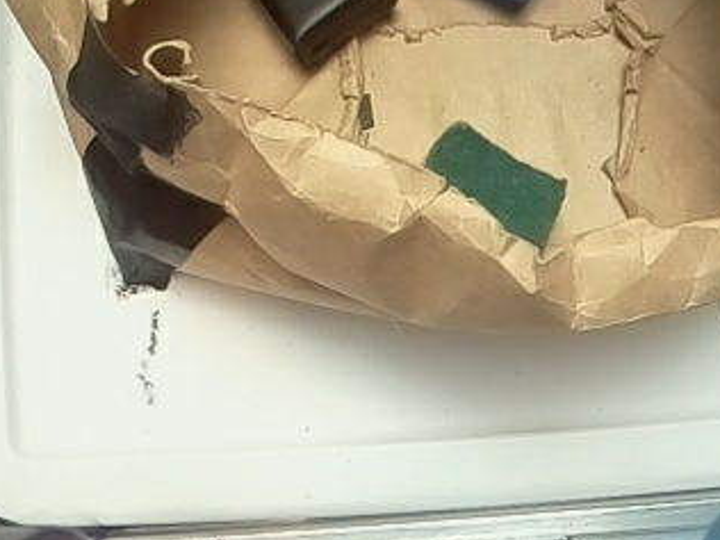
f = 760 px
Input: For this image, determine the depth of the spot at pixel [718, 55].
Output: 29.7 centimeters
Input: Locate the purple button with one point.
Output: No purple button in view, so I can't say.
